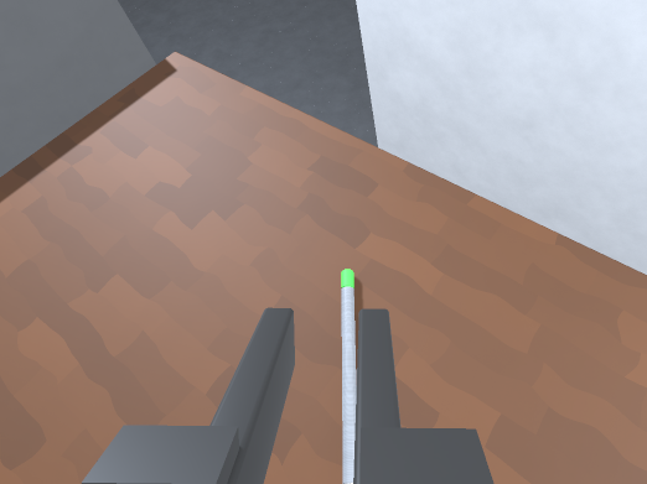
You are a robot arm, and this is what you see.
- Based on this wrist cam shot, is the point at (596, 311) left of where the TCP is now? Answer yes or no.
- no
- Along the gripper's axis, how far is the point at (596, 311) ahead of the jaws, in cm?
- 16.4 cm in the pointing direction.
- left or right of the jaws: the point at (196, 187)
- Left.
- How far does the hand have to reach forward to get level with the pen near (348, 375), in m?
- 0.142 m or so.
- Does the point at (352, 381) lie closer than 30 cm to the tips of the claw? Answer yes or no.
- yes
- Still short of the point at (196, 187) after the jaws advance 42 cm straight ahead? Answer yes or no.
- no
